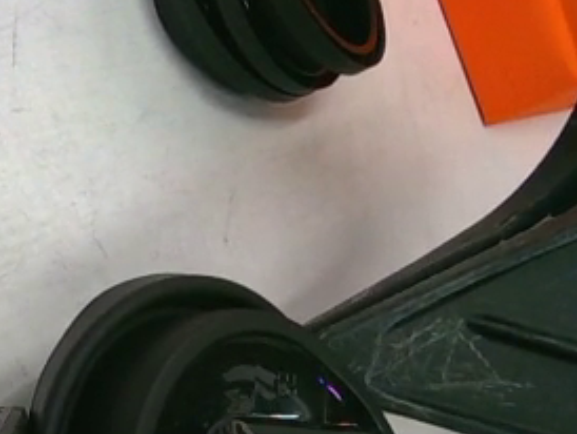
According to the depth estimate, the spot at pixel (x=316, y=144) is 37 cm from the camera.
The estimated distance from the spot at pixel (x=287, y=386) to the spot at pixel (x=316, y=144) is 21 cm.
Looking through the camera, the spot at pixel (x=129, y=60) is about 30 cm away.
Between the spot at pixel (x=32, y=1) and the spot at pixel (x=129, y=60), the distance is 4 cm.
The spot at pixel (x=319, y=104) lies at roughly 38 cm from the camera.
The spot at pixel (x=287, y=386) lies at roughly 17 cm from the camera.
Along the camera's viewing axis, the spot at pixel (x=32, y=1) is 28 cm out.
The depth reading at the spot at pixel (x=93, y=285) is 26 cm.
